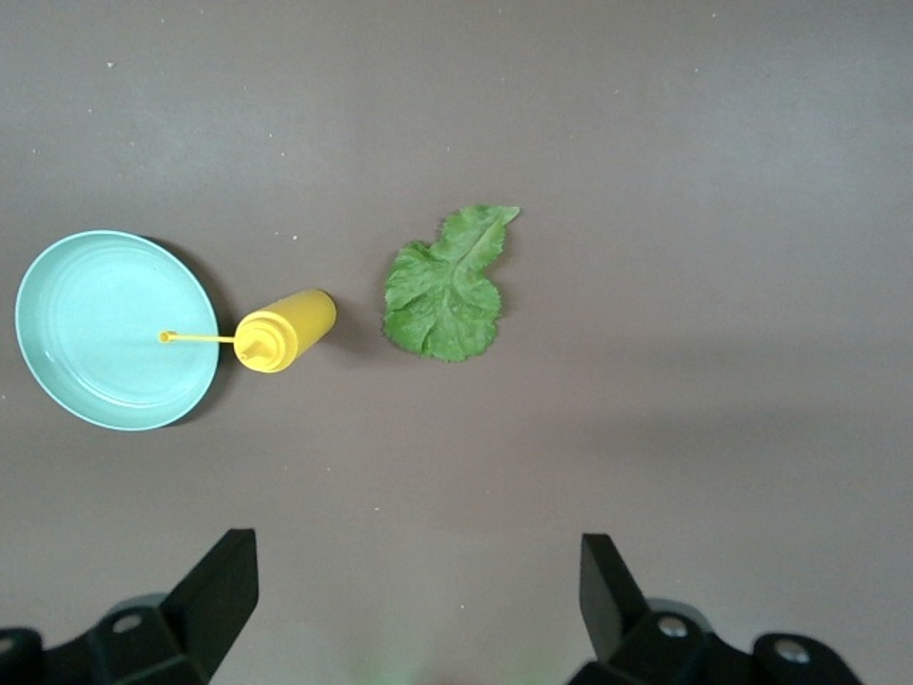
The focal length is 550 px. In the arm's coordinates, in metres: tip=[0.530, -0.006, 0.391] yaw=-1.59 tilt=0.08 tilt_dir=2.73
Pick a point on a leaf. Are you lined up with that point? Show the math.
Leaf: at (442, 314)
Going straight down, the gripper lands at: (457, 331)
Gap right in the image ≈ -0.014 m
Gap up in the image ≈ 0.017 m
Image right, in the arm's axes = (cos(yaw), sin(yaw)) = (cos(-1.59), sin(-1.59)) = (-0.019, -1.000)
Image up, in the arm's axes = (-sin(yaw), cos(yaw)) = (1.000, -0.019)
Move = gap right · image right + gap up · image up = -0.014 · (-0.019, -1.000) + 0.017 · (1.000, -0.019) = (0.017, 0.014) m
New position = tip + move = (0.530, -0.006) + (0.017, 0.014) = (0.547, 0.008) m
Length of the move = √(0.017² + 0.014²) = 0.022 m
Lined up (within 0.02 m)? 0.022 ≥ 0.02, so no
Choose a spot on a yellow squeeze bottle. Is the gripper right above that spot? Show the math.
Yellow squeeze bottle: at (274, 334)
Going straight down, the gripper lands at: (457, 331)
Gap right in the image ≈ -0.129 m
Gap up in the image ≈ 0.023 m
Image right, in the arm's axes = (cos(yaw), sin(yaw)) = (cos(-1.59), sin(-1.59)) = (-0.019, -1.000)
Image up, in the arm's axes = (-sin(yaw), cos(yaw)) = (1.000, -0.019)
Move = gap right · image right + gap up · image up = -0.129 · (-0.019, -1.000) + 0.023 · (1.000, -0.019) = (0.025, 0.129) m
New position = tip + move = (0.530, -0.006) + (0.025, 0.129) = (0.555, 0.123) m
Length of the move = √(0.025² + 0.129²) = 0.131 m
Lined up (within 0.02 m)? 0.131 ≥ 0.02, so no
